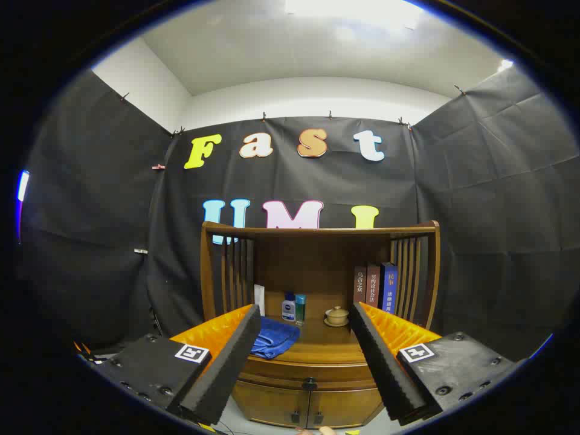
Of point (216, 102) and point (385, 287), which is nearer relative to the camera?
point (385, 287)

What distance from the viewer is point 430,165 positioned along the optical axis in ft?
3.373

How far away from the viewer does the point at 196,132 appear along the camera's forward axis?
4.634 ft

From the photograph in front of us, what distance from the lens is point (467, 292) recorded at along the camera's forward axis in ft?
1.960

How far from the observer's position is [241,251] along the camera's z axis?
66.0 centimetres

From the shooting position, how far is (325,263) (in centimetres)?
72.1

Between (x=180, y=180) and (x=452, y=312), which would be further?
(x=180, y=180)

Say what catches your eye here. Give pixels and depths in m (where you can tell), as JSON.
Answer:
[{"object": "drawer", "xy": [309, 370], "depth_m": 0.326}, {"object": "wooden cabinet", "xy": [309, 399]}, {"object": "blue cloth", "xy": [274, 338], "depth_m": 0.423}, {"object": "lidded cup", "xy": [337, 316], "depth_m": 0.572}, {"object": "square black-and-white marker", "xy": [192, 353], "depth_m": 0.058}]

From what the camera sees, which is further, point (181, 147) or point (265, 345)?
point (181, 147)

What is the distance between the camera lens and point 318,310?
2.215 feet

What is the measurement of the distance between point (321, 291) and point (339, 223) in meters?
0.493

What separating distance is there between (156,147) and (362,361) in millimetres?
1804

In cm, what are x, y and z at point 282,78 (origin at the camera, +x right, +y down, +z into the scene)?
(-15.4, -200.5, 187.7)

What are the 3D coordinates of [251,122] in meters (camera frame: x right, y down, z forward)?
(-0.326, -0.867, 1.387)

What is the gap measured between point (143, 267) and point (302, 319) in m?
1.153

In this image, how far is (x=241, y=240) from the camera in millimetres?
685

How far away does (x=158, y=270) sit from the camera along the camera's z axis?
1.110m

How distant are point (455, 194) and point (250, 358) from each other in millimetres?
1248
